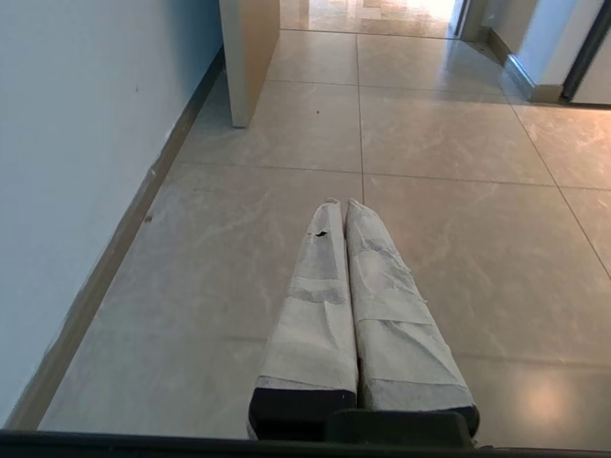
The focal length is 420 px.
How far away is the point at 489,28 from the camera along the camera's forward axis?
2.11m

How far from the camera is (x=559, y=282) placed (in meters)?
1.01

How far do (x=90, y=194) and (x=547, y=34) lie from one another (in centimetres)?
171.7

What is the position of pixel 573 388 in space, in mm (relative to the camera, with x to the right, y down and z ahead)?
(532, 318, 813)

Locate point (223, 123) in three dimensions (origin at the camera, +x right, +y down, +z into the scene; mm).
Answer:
(-297, -379, 1484)

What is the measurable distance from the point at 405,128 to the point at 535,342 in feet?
2.88

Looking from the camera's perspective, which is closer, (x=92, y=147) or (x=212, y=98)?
(x=92, y=147)

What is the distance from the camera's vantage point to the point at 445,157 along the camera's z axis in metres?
1.38

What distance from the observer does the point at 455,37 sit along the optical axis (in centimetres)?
219.3

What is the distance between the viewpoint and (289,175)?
50.27 inches

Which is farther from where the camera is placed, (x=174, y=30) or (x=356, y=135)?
(x=356, y=135)

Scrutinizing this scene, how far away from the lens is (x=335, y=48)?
6.644ft

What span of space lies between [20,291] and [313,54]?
5.461 ft

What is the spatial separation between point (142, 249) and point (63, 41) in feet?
1.60

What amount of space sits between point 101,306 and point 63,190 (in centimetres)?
27.5

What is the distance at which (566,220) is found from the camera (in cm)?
117.7

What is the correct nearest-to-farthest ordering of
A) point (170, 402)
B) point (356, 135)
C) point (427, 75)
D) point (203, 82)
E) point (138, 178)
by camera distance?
point (170, 402)
point (138, 178)
point (356, 135)
point (203, 82)
point (427, 75)

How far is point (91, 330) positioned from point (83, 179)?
0.32 m

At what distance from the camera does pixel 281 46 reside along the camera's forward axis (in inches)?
79.24

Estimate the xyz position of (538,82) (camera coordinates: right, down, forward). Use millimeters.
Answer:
(925, -584, 1650)

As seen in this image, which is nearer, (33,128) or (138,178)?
(33,128)

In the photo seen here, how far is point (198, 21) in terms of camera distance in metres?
1.49

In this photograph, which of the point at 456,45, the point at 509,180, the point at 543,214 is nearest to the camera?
the point at 543,214
